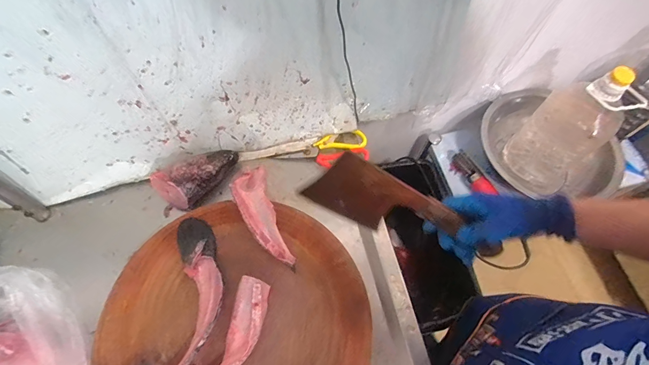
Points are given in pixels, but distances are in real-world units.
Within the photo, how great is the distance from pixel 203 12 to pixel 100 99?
23.1cm

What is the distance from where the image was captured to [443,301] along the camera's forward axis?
0.970 metres

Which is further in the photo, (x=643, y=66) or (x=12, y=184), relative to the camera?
(x=643, y=66)

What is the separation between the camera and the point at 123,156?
2.255 feet

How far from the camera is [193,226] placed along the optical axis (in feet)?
1.984

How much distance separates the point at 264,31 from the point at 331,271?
415mm

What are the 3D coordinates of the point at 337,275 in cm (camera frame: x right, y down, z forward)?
(2.1, 15.5, 57.8)

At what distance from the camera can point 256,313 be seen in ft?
1.759

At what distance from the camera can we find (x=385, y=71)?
711 mm

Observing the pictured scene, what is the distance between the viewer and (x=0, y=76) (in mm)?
491

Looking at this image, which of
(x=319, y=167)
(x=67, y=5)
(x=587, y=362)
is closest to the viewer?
(x=587, y=362)

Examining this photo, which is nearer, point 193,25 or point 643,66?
point 193,25

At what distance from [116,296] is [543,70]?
3.650 ft

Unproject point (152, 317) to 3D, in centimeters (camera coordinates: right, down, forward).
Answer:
(-27.3, 21.4, 54.9)

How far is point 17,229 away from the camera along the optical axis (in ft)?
2.267

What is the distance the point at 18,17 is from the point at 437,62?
0.703 meters

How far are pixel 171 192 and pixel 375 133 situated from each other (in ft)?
2.249

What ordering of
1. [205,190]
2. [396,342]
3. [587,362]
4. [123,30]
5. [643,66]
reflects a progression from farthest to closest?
1. [643,66]
2. [205,190]
3. [396,342]
4. [123,30]
5. [587,362]

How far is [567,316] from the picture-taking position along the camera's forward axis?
0.454m

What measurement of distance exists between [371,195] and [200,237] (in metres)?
0.316

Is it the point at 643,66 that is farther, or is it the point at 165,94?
the point at 643,66

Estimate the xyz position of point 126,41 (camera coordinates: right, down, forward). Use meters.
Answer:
(-0.294, -0.210, 0.516)

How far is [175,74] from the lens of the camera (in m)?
0.590
